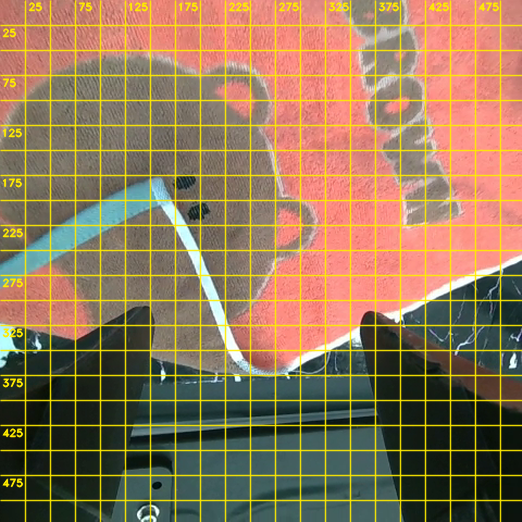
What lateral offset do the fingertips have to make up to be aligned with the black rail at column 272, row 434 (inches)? Right 0.3 inches
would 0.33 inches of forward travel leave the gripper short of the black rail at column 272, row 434 Yes
